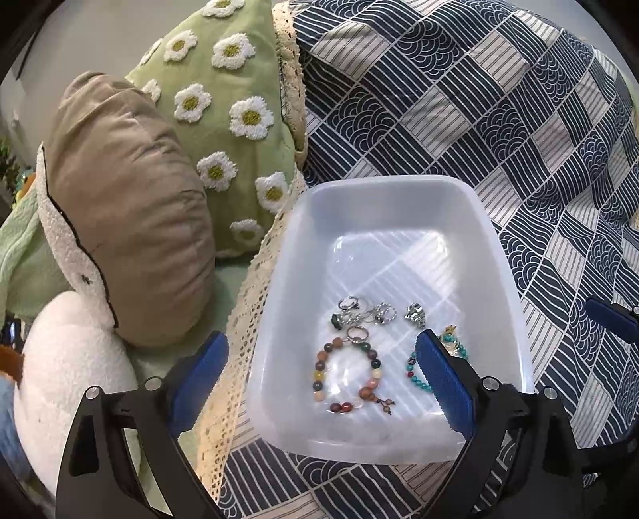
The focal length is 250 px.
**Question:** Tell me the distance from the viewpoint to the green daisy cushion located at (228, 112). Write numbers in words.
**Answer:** eight inches

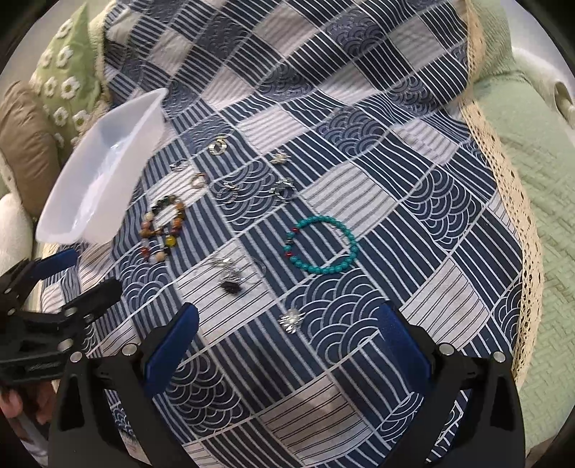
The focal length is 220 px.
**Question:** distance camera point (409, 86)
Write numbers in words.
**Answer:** ten inches

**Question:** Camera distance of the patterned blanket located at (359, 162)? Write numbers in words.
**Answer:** nine inches

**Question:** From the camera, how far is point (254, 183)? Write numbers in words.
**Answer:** nine inches

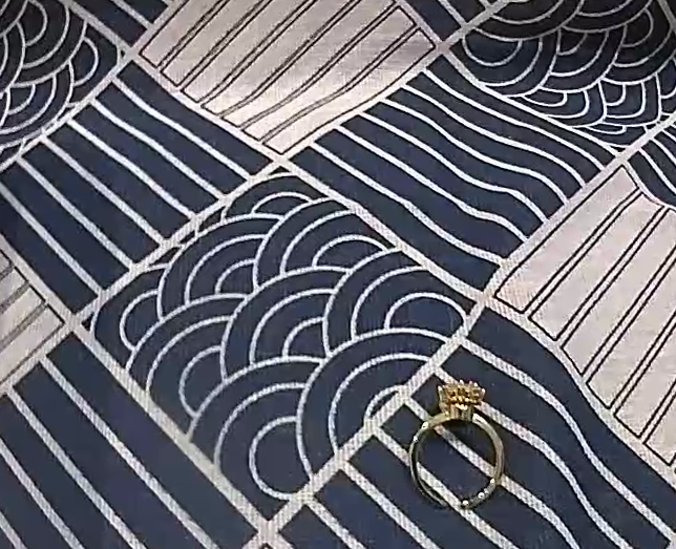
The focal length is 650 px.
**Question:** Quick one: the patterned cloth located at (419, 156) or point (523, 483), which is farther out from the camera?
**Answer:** the patterned cloth located at (419, 156)

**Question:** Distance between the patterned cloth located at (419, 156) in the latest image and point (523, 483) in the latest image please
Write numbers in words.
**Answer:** four inches

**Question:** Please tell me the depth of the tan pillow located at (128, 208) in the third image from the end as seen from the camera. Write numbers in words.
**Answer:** five inches

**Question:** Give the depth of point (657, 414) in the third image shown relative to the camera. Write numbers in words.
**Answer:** six inches

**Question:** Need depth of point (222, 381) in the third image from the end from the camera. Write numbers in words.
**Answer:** nine inches

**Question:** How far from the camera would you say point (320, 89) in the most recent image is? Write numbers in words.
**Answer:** eight inches

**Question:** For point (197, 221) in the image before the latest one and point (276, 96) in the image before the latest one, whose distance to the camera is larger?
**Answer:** point (276, 96) in the image before the latest one

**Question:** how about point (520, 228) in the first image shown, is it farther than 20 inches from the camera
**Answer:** no

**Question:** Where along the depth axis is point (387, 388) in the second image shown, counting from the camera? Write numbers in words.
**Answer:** five inches

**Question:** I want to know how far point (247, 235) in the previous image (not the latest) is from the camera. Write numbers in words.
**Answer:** eight inches

